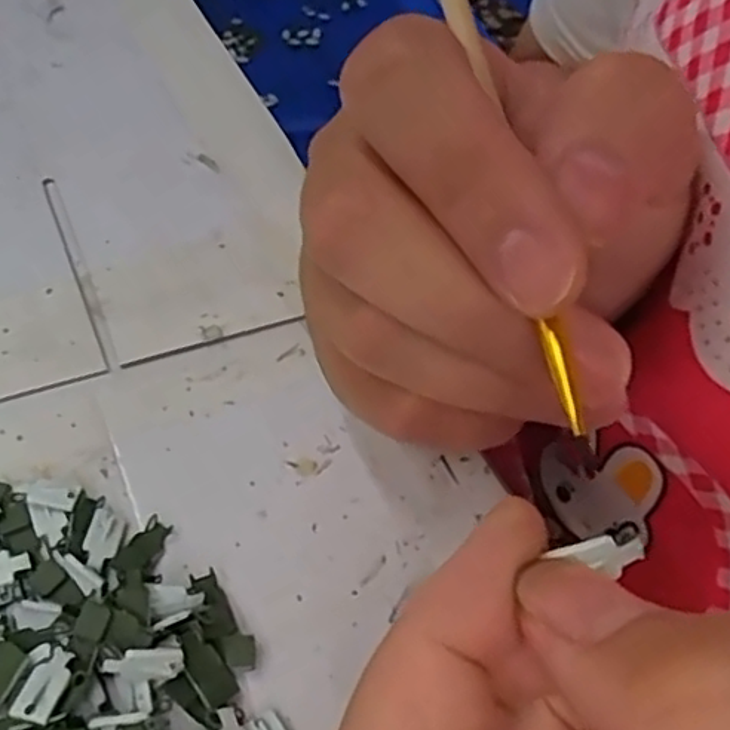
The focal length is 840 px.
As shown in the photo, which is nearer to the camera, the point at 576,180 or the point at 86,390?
the point at 576,180

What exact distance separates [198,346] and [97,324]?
0.088 ft

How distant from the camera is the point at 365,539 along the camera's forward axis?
0.183 m

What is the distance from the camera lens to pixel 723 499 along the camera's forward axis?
0.610 feet

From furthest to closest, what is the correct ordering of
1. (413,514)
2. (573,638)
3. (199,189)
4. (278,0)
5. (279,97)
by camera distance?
(278,0)
(279,97)
(199,189)
(413,514)
(573,638)

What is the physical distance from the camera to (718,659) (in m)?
0.091

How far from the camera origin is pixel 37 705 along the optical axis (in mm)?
138

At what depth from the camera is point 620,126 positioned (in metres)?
0.137

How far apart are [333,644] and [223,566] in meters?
0.028

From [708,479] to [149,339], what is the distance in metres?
0.131

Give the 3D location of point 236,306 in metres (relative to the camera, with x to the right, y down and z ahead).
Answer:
(-0.034, -0.015, 0.220)

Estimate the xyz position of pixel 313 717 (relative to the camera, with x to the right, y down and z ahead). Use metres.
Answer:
(-0.010, 0.065, 0.158)

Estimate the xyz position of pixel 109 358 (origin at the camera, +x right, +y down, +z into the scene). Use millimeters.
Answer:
(-64, -2, 205)

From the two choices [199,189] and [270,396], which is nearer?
[270,396]

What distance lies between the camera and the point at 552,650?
0.107m

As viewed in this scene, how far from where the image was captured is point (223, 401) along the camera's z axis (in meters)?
0.203

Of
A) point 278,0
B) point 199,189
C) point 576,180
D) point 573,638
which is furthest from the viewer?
point 278,0

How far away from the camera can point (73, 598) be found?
16.5 centimetres

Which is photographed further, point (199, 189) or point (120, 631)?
point (199, 189)

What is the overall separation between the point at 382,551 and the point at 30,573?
2.87 inches

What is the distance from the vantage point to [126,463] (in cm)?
18.8

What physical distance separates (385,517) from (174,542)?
4.6 cm

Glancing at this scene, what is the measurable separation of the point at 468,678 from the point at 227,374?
0.379ft
